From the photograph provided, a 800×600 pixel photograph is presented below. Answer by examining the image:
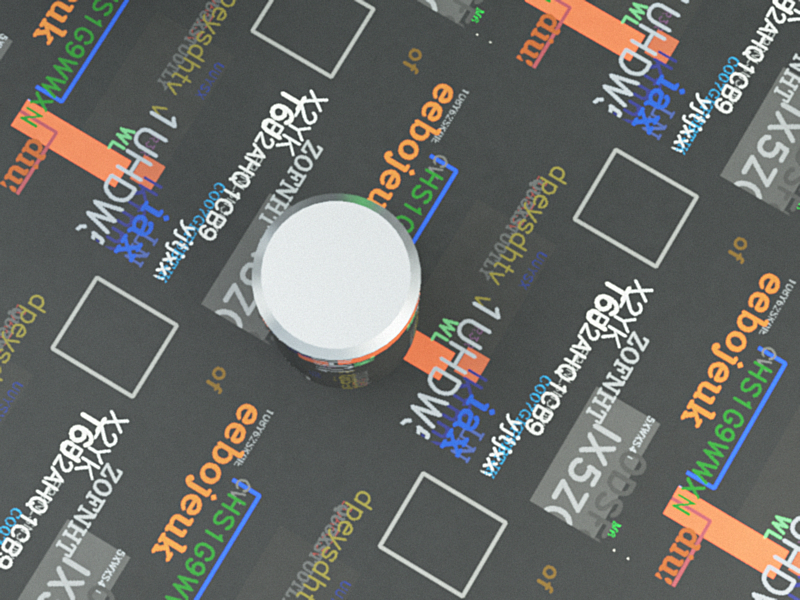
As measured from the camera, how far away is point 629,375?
33.08 inches

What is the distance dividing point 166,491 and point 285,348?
12.1 cm

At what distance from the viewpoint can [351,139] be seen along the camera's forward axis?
0.86 metres

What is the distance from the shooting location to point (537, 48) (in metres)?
0.86

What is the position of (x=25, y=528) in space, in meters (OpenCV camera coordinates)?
(-0.167, 0.102, 0.830)

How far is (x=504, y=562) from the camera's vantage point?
82.8cm

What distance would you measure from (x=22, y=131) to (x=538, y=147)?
237 mm

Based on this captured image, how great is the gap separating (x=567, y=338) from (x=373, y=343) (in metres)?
0.15

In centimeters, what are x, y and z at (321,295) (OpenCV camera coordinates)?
(-3.0, -0.2, 72.2)

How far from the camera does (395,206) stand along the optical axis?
0.85 m

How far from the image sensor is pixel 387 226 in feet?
2.38

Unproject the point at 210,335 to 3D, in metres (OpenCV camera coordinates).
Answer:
(-0.086, 0.016, 0.843)

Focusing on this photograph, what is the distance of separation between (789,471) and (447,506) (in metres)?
0.15

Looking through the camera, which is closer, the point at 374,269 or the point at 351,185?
the point at 374,269

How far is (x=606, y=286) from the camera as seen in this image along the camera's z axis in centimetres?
84.6

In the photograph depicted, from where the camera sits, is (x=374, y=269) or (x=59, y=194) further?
(x=59, y=194)

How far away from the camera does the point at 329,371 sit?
765 millimetres

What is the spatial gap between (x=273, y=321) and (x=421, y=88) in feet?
0.60

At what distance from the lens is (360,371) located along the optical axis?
773mm

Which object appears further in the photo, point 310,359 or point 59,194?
point 59,194

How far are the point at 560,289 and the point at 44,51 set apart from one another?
0.860ft
